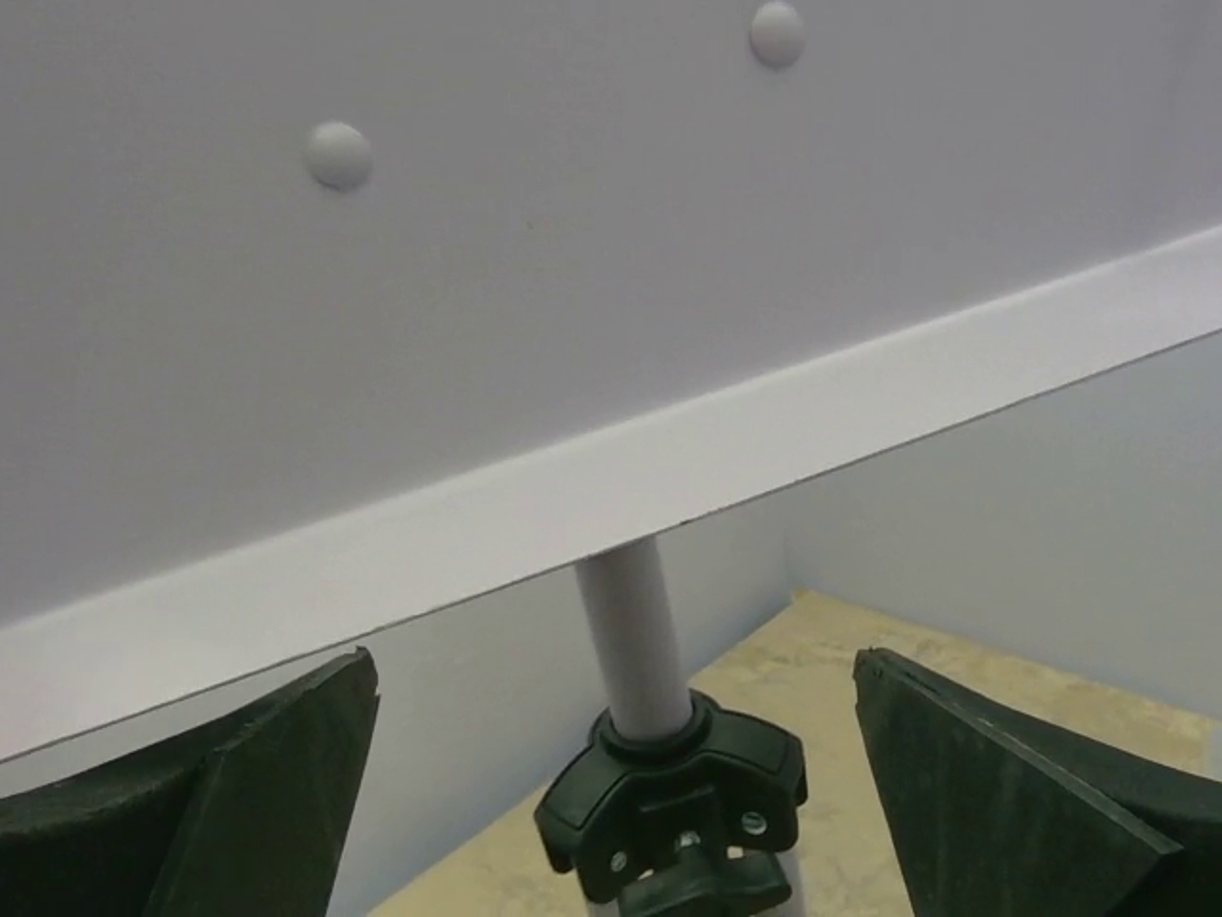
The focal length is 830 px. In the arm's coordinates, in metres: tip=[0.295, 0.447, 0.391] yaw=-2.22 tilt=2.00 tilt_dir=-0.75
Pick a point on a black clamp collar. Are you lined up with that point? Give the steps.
Black clamp collar: at (680, 803)
Going straight down, the gripper lands at: (612, 673)
Error right in the image ≈ 0.004 m
Error up in the image ≈ 0.017 m, after correcting for the viewing angle (in raw pixels, the point is below the landing spot)
Image right, in the arm's axes = (cos(yaw), sin(yaw)) = (cos(-2.22), sin(-2.22)) = (-0.605, -0.797)
Image up, in the arm's axes = (-sin(yaw), cos(yaw)) = (0.797, -0.605)
Move = error right × image right + error up × image up = 0.004 × (-0.605, -0.797) + 0.017 × (0.797, -0.605) = (0.011, -0.013) m
Target = tip + move = (0.295, 0.447) + (0.011, -0.013) = (0.306, 0.434) m
Length of the move = √(0.011² + (-0.013)²) = 0.017 m
Lined up (within 0.02 m)? 0.017 < 0.02, so yes
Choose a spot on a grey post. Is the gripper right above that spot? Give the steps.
Grey post: at (632, 631)
Going straight down, the gripper lands at: (612, 673)
Error right in the image ≈ 0.003 m
Error up in the image ≈ 0.020 m
Image right, in the arm's axes = (cos(yaw), sin(yaw)) = (cos(-2.22), sin(-2.22)) = (-0.605, -0.797)
Image up, in the arm's axes = (-sin(yaw), cos(yaw)) = (0.797, -0.605)
Move = error right × image right + error up × image up = 0.003 × (-0.605, -0.797) + 0.020 × (0.797, -0.605) = (0.014, -0.014) m
Target = tip + move = (0.295, 0.447) + (0.014, -0.014) = (0.309, 0.433) m
Length of the move = √(0.014² + (-0.014)²) = 0.01980 m
Lined up (within 0.02 m)? 0.01980 < 0.02, so yes
